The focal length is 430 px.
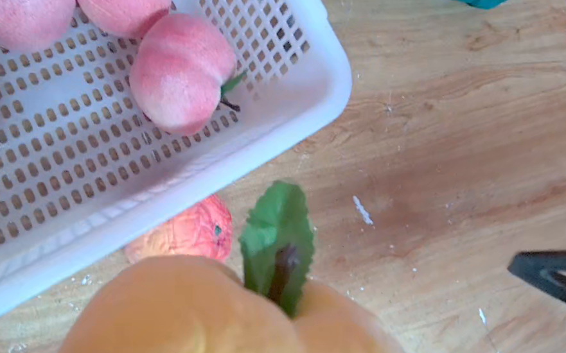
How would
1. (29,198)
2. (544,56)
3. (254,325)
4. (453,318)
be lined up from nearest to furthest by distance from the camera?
1. (254,325)
2. (29,198)
3. (453,318)
4. (544,56)

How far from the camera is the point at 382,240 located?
402 mm

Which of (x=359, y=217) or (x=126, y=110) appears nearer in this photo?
(x=126, y=110)

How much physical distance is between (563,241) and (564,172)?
0.071m

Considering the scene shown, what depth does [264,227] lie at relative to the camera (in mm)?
90

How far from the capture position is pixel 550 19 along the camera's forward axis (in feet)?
1.851

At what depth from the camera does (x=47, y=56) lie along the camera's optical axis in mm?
322

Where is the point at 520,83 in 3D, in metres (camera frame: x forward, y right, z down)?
(0.517, 0.256, -0.097)

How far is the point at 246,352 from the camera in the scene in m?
0.072

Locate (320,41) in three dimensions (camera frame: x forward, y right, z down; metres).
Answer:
(0.305, 0.024, -0.088)

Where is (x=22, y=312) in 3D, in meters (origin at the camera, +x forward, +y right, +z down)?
(0.278, -0.181, 0.089)

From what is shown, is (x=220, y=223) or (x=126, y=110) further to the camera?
(x=126, y=110)

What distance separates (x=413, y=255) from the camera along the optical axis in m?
0.410

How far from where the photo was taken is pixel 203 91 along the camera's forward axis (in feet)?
0.959

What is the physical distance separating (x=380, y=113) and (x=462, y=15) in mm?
172

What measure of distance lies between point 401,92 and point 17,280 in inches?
14.80

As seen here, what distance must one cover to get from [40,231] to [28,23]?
136mm

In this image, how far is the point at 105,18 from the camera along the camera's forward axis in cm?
30.4

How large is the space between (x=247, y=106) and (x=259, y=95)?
0.055 feet

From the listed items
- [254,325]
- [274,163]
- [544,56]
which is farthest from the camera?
[544,56]

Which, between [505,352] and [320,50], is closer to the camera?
[320,50]

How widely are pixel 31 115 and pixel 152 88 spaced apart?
105 millimetres

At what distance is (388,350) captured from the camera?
85 mm
